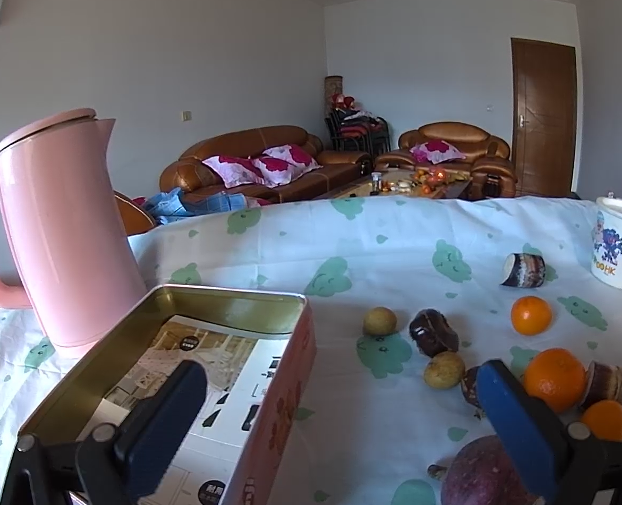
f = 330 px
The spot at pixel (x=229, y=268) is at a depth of 0.37 m.
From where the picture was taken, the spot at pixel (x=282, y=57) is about 3.45 m away.
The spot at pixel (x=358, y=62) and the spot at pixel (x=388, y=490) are 4.79 m apart.
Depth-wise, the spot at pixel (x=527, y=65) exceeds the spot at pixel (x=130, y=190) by 0.60 m.
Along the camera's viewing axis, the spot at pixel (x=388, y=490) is 0.14 m out.
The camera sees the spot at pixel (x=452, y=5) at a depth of 3.02 m.
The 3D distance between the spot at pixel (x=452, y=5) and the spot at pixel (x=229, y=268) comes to 4.61 m.
